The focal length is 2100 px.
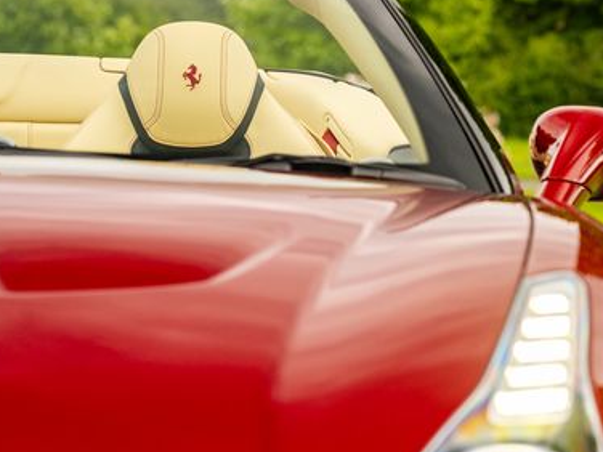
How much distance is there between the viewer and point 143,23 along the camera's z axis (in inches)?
167

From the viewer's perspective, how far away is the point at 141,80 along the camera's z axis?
3544mm

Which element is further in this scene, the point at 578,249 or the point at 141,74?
the point at 141,74

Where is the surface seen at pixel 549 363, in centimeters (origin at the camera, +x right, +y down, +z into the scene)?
(26, 15, 221)

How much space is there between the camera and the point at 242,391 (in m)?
2.12

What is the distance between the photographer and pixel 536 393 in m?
2.18

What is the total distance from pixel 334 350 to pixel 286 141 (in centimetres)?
150

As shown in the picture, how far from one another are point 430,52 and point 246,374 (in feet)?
4.08

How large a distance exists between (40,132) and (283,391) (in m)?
2.39

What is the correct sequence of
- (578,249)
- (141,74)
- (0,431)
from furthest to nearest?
(141,74) > (578,249) > (0,431)

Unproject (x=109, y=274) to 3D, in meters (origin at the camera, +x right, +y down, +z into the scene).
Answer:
(-0.20, 0.05, 2.24)

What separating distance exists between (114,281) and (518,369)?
0.44 m

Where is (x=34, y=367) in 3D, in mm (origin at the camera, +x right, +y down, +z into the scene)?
(-265, 141, 2111)

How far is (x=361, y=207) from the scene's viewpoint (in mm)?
2583

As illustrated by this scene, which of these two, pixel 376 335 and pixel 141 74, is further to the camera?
pixel 141 74

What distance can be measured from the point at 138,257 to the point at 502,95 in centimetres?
4722

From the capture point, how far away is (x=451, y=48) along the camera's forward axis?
4395 cm

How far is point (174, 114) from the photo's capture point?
3547mm

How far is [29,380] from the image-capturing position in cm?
210

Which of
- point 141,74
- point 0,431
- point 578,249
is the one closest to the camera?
point 0,431

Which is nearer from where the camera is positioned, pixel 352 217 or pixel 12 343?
pixel 12 343

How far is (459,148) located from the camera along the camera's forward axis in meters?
3.06

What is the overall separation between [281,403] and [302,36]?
1820mm
